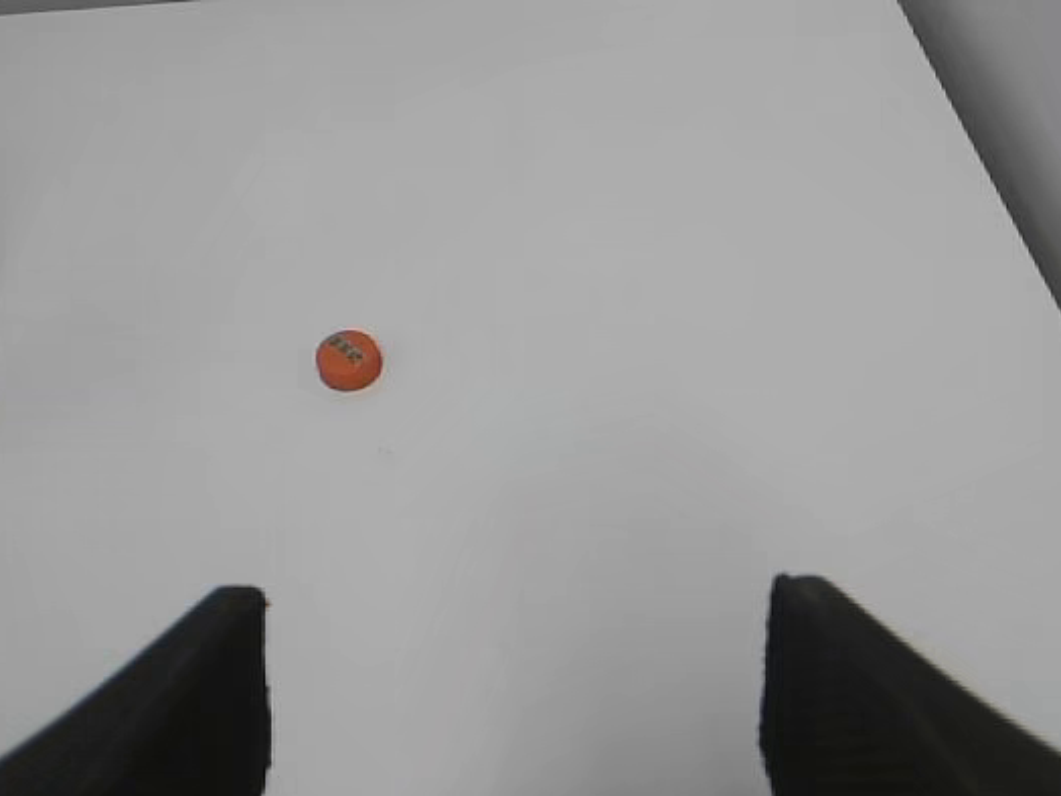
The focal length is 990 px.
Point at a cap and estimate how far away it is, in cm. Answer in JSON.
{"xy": [349, 363], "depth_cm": 46.2}
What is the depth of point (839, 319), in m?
0.477
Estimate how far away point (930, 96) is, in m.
0.579
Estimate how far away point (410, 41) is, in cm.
64.3
